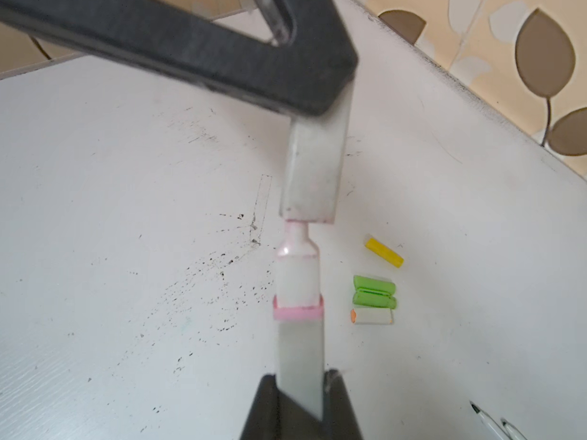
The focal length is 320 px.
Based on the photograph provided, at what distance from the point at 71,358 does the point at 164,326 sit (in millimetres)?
70

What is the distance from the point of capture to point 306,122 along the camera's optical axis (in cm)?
7.2

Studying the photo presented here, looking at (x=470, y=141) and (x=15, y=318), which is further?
(x=470, y=141)

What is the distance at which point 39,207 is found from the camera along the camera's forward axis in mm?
319

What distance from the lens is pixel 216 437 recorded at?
0.25m

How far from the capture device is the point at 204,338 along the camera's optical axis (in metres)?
0.28

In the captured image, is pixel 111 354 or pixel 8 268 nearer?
pixel 111 354

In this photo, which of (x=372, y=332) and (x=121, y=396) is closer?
(x=121, y=396)

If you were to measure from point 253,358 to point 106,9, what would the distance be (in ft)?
0.89

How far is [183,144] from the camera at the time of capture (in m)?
0.38

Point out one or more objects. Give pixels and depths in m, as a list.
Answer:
- pale cap (313,169): 0.076 m
- pink-nibbed pen (298,343): 0.080 m

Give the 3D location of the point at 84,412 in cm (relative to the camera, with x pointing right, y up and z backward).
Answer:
(-15.6, -13.4, -24.7)

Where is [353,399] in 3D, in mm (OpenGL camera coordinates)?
(52, -143, -276)

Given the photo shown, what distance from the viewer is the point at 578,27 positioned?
0.41 meters

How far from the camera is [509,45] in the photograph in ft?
1.56

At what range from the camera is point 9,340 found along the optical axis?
26.2 cm

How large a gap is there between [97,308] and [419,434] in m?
0.29

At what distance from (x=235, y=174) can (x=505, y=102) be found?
18.21 inches
